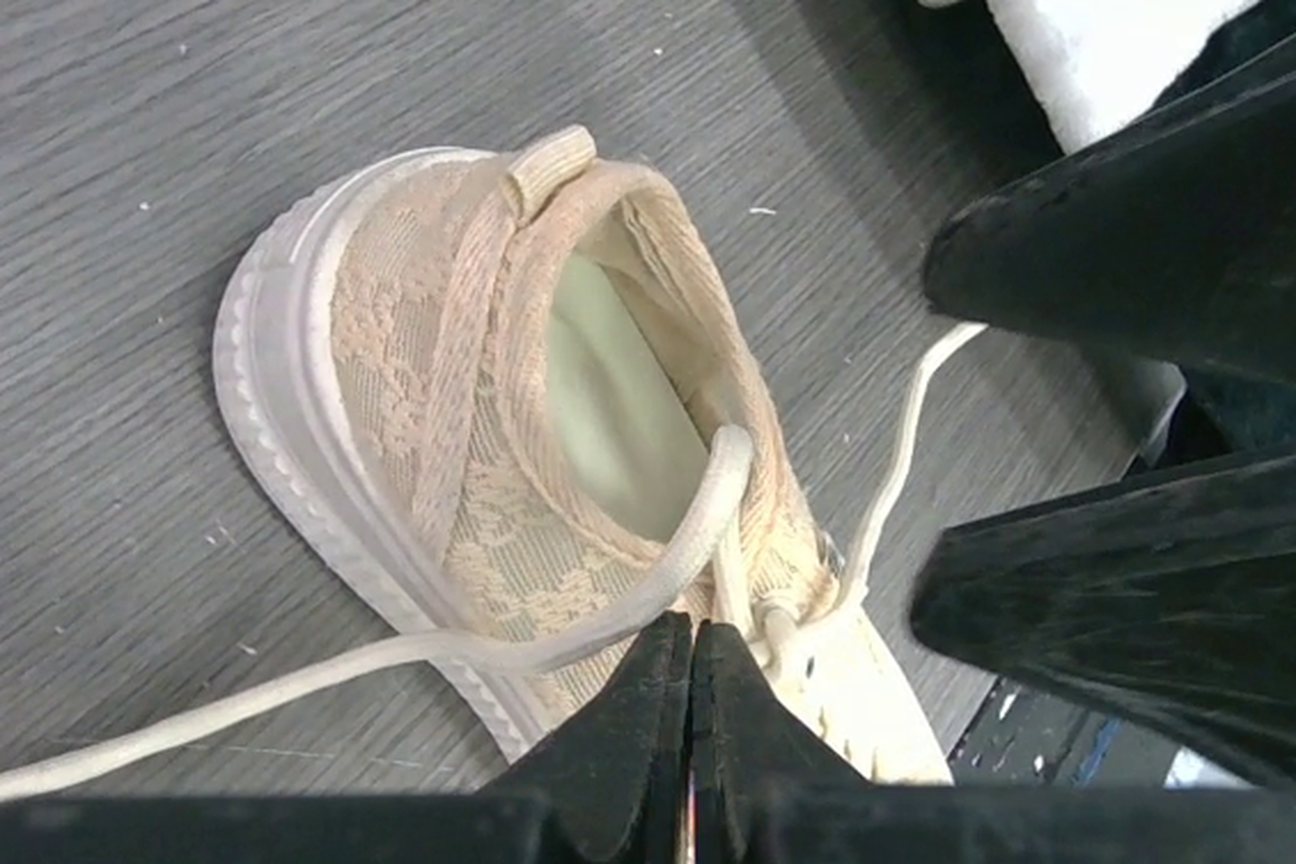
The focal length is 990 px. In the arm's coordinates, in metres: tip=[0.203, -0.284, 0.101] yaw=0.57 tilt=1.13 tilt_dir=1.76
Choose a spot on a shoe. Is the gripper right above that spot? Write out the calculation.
Shoe: at (498, 406)
Spot straight below the gripper: (687, 635)
Gap right in the picture ≈ -0.026 m
Gap up in the picture ≈ 0.033 m
Picture right, in the arm's axes = (cos(yaw), sin(yaw)) = (cos(0.57), sin(0.57)) = (0.842, 0.540)
Picture up, in the arm's axes = (-sin(yaw), cos(yaw)) = (-0.540, 0.842)
Move = gap right × picture right + gap up × picture up = -0.026 × (0.842, 0.540) + 0.033 × (-0.540, 0.842) = (-0.040, 0.014) m
New position = tip + move = (0.203, -0.284) + (-0.040, 0.014) = (0.163, -0.270) m
Distance to move = √((-0.040)² + 0.014²) = 0.042 m
Lined up (within 0.02 m)? 0.042 ≥ 0.02, so no
